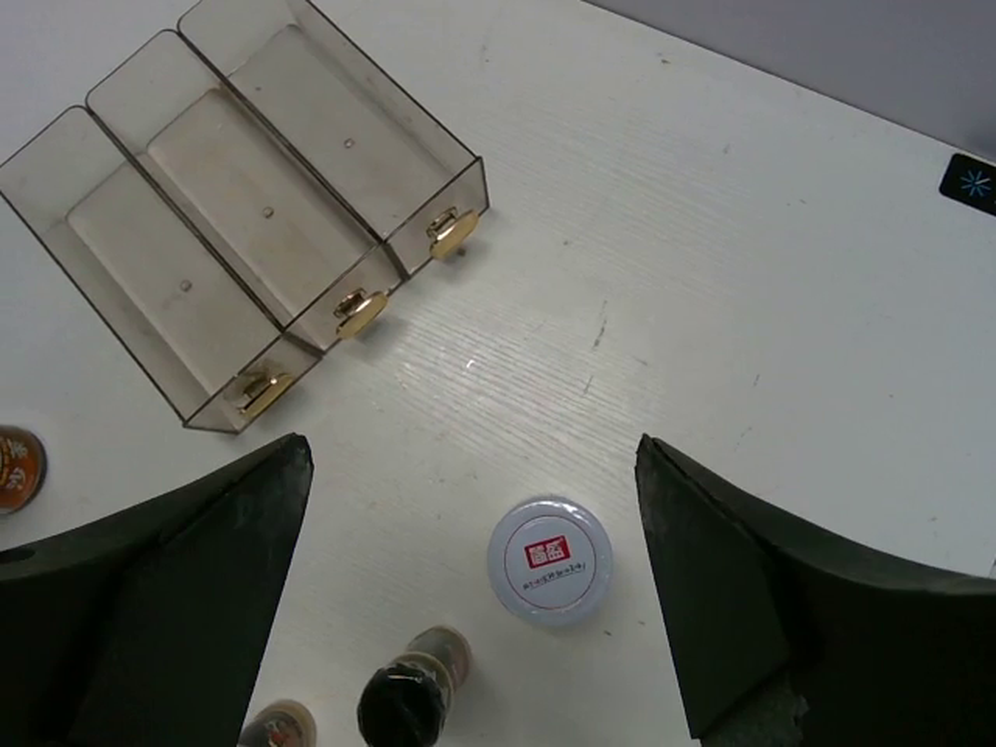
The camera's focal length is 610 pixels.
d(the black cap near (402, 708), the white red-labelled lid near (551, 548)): 10.0 cm
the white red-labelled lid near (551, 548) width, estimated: 6.1 cm
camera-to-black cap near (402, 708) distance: 27.7 cm
